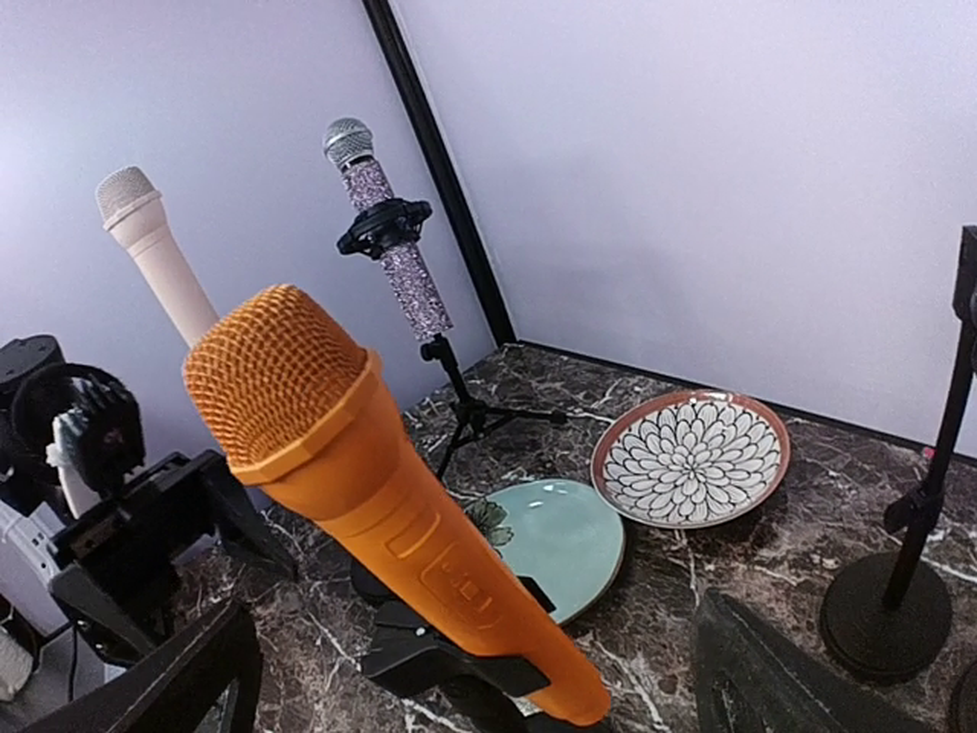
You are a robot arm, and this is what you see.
Suppose a haze effect is added that grows stronger toward the bottom of the picture; which of the orange microphone at <293, 397> or the cream microphone at <130, 205> looks hazier?
A) the orange microphone B) the cream microphone
A
Pulled directly away from the camera, would the glitter microphone at <385, 232> lead the way ahead of the cream microphone at <130, 205>?
A) yes B) no
A
With x increasing toward the image's left edge, which of the cream microphone at <130, 205> or the glitter microphone at <385, 232> has the larger x?
A) the cream microphone B) the glitter microphone
A
If the photo were rotated 90 degrees clockwise, which would be further left: the orange microphone at <293, 397> or the glitter microphone at <385, 232>?
A) the glitter microphone B) the orange microphone
B
Would it be a mistake to say the orange microphone at <293, 397> is farther from the camera than the cream microphone at <130, 205>?
A) yes B) no
A
If a line-scan sensor read this frame column by column starting from the left edge, which would it capture first, the glitter microphone at <385, 232> or the cream microphone at <130, 205>?
A) the glitter microphone B) the cream microphone
B
